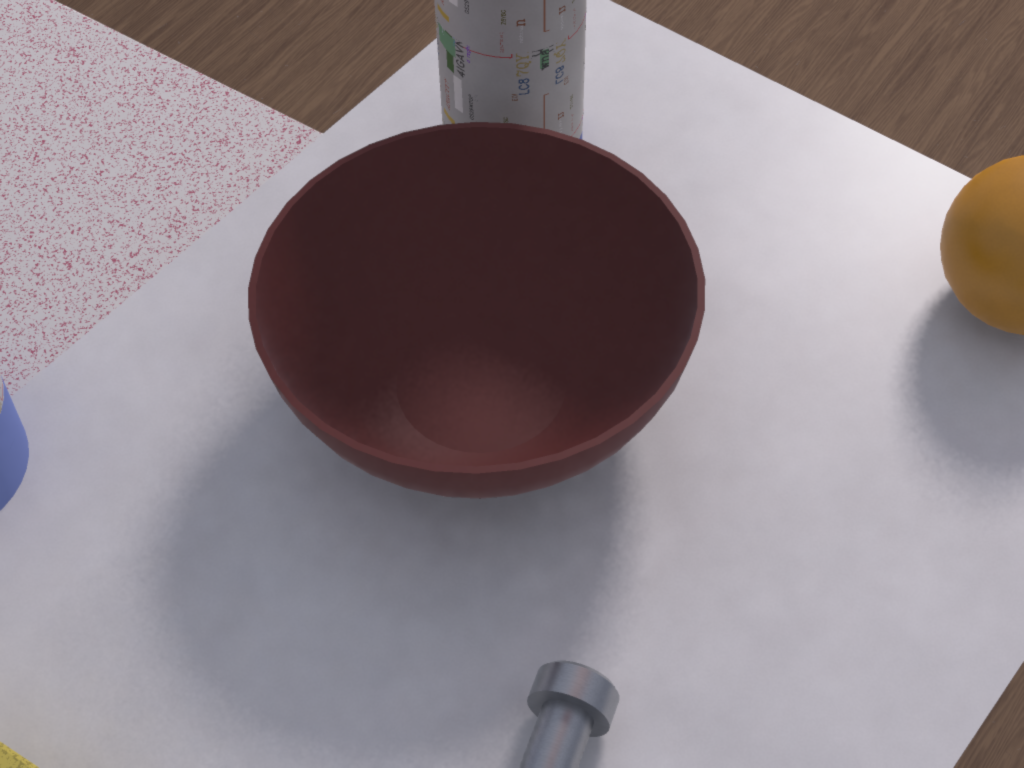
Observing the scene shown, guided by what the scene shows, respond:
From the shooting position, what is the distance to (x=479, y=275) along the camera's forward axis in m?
0.71

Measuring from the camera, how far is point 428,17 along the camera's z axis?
1910mm

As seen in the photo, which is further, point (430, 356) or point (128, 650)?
point (430, 356)

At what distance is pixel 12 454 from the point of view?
653mm

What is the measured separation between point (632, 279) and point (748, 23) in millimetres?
1287

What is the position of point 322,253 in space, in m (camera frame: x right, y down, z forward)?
(-0.079, -0.054, 0.684)

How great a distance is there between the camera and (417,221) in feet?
2.31

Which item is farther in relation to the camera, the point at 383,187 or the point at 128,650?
the point at 383,187

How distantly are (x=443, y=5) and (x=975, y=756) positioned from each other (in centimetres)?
91.2

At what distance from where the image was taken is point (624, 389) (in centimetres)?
66.8

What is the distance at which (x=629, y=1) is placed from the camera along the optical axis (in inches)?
75.68

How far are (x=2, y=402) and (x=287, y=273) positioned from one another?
0.400 ft

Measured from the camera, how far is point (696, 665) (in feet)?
2.01

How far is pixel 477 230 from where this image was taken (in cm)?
71.1

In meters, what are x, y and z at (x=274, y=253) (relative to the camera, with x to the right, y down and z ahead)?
(-0.095, -0.052, 0.655)

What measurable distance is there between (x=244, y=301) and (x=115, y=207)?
87 millimetres

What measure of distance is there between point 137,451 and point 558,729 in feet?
0.72

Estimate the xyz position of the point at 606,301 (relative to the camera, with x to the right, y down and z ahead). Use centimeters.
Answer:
(4.0, -3.5, 69.4)

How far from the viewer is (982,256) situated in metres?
0.66

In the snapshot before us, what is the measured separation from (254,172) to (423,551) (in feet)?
0.73

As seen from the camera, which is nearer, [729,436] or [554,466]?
[554,466]
